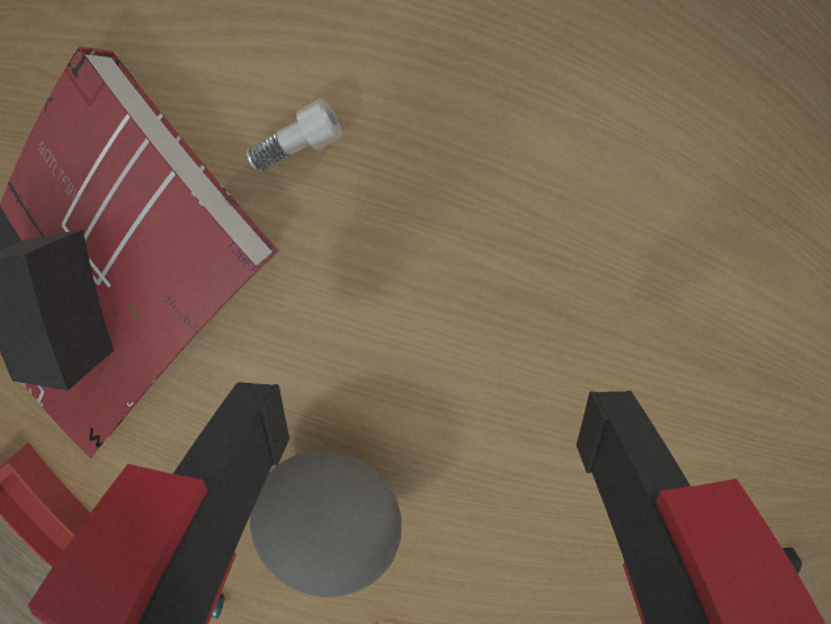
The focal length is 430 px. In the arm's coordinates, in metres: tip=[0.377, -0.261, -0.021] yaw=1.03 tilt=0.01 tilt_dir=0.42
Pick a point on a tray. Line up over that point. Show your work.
Tray: at (28, 509)
Where the gripper would land: (433, 349)
Gap right in the image ~ -0.384 m
Gap up in the image ~ -0.196 m
Image right, in the arm's axes = (cos(yaw), sin(yaw)) = (cos(1.03), sin(1.03)) = (0.515, 0.857)
Image up, in the arm's axes = (-sin(yaw), cos(yaw)) = (-0.857, 0.515)
Move = gap right * image right + gap up * image up = -0.384 * (0.515, 0.857) + (-0.196) * (-0.857, 0.515) = (-0.030, -0.430) m
Target = tip + move = (0.377, -0.261) + (-0.030, -0.430) = (0.347, -0.691) m
Length of the move = sqrt((-0.030)**2 + (-0.430)**2) = 0.431 m
Already lined up (within 0.02 m)? 0.431 >= 0.02, so no
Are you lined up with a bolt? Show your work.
Bolt: at (298, 135)
Where the gripper would land: (433, 349)
Gap right in the image ~ -0.045 m
Gap up in the image ~ 0.083 m
Image right, in the arm's axes = (cos(yaw), sin(yaw)) = (cos(1.03), sin(1.03)) = (0.515, 0.857)
Image up, in the arm's axes = (-sin(yaw), cos(yaw)) = (-0.857, 0.515)
Move = gap right * image right + gap up * image up = -0.045 * (0.515, 0.857) + 0.083 * (-0.857, 0.515) = (-0.094, 0.004) m
Target = tip + move = (0.377, -0.261) + (-0.094, 0.004) = (0.283, -0.257) m
Length of the move = sqrt((-0.094)**2 + 0.004**2) = 0.094 m
Lined up (within 0.02 m)? 0.094 >= 0.02, so no
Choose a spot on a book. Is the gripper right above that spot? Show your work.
Book: at (131, 232)
Where the gripper would land: (433, 349)
Gap right in the image ~ -0.111 m
Gap up in the image ~ 0.056 m
Image right, in the arm's axes = (cos(yaw), sin(yaw)) = (cos(1.03), sin(1.03)) = (0.515, 0.857)
Image up, in the arm's axes = (-sin(yaw), cos(yaw)) = (-0.857, 0.515)
Move = gap right * image right + gap up * image up = -0.111 * (0.515, 0.857) + 0.056 * (-0.857, 0.515) = (-0.105, -0.066) m
Target = tip + move = (0.377, -0.261) + (-0.105, -0.066) = (0.272, -0.327) m
Length of the move = sqrt((-0.105)**2 + (-0.066)**2) = 0.124 m
Lined up (within 0.02 m)? 0.124 >= 0.02, so no
